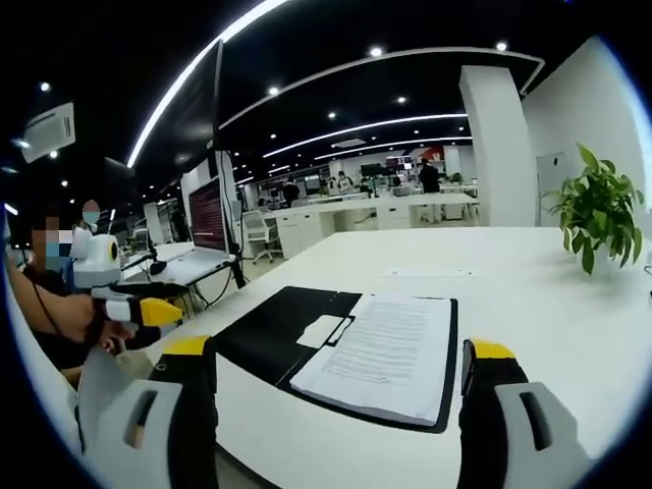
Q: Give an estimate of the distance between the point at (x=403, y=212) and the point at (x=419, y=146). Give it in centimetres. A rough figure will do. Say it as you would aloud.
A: four hundred sixty-one centimetres
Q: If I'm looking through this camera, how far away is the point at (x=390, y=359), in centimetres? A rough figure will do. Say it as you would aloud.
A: thirty centimetres
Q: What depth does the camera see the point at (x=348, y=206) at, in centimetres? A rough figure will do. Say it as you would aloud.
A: two hundred eighty-one centimetres
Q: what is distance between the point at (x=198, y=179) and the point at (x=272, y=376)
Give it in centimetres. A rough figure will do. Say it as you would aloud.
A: four hundred eighty-one centimetres
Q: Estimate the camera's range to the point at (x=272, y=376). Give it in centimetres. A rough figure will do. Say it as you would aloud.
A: thirty centimetres
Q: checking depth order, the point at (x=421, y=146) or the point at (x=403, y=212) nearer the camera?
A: the point at (x=403, y=212)
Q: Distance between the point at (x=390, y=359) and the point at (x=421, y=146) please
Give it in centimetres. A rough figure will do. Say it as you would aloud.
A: six hundred seventy-four centimetres
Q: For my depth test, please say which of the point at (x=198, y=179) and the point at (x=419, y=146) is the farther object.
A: the point at (x=419, y=146)
